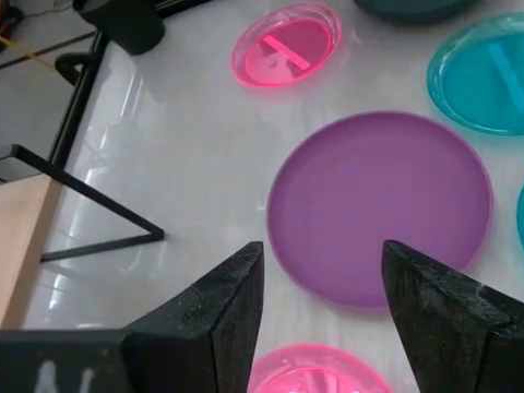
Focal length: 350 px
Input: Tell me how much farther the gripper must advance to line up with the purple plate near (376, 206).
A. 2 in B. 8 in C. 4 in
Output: B.
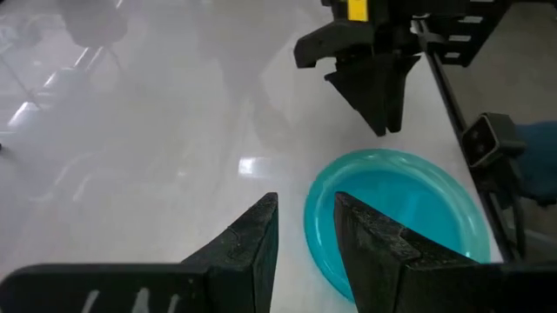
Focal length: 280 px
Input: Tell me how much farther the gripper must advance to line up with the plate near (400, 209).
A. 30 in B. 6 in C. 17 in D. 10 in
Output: B.
